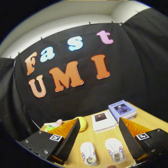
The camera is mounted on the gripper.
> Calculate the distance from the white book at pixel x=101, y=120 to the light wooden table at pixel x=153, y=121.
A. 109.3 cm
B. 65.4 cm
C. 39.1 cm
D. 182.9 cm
C.
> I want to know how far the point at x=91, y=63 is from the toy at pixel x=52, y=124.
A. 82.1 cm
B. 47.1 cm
A.
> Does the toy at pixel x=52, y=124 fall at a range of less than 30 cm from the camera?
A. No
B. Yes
A.
